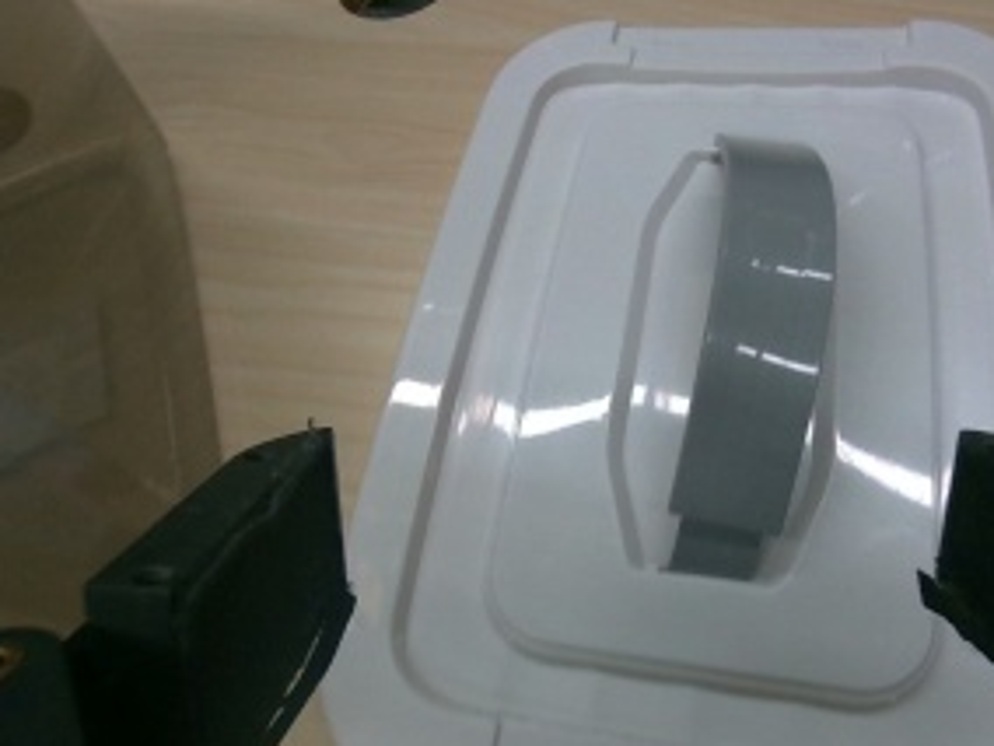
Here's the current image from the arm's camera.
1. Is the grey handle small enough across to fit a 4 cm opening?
yes
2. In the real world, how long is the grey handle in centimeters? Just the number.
10
